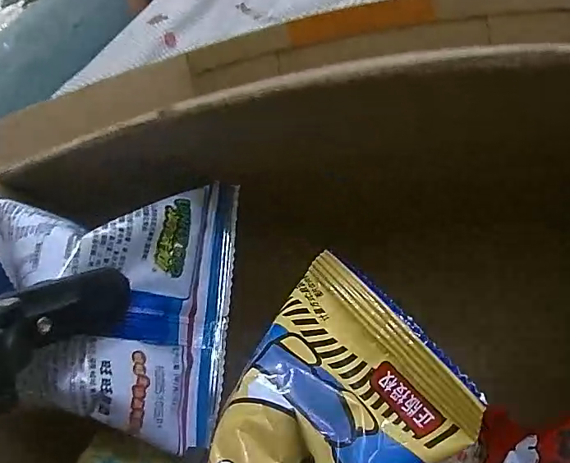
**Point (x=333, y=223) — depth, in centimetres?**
23 cm

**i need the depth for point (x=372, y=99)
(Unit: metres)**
0.14 m

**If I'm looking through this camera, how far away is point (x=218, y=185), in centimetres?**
20 cm

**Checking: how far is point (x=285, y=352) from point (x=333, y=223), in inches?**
5 in

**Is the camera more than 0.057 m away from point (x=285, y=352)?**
yes

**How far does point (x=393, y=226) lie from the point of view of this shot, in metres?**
0.22 m

